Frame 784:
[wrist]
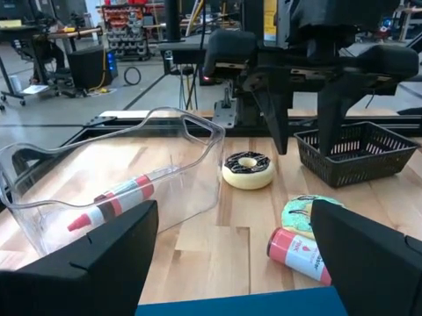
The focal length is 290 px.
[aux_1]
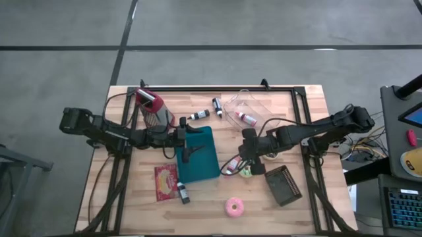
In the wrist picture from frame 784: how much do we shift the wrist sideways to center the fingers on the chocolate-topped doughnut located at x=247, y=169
Looks like 4.5 centimeters right.

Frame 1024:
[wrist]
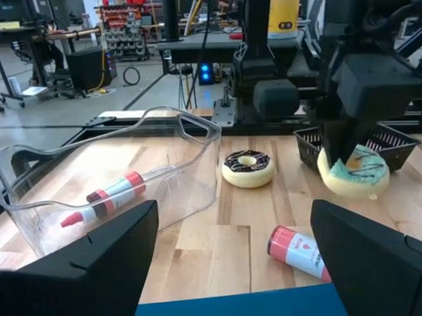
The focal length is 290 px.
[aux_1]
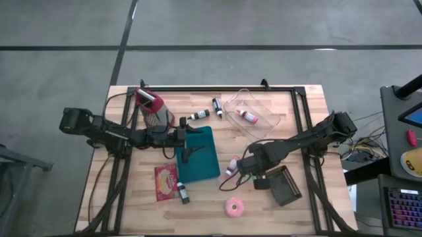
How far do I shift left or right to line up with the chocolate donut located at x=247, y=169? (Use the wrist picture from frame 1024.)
It comes to 4.5 centimeters right.

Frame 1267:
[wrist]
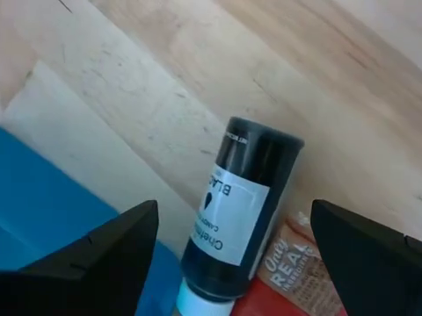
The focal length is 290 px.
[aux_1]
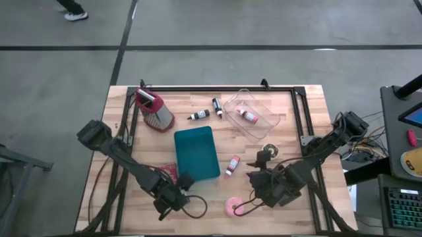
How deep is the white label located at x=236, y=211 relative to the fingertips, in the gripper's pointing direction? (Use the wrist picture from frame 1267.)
About 0.8 centimeters along the axis.

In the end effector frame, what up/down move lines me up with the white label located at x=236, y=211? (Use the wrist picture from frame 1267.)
Nudge it 0.5 centimeters down.

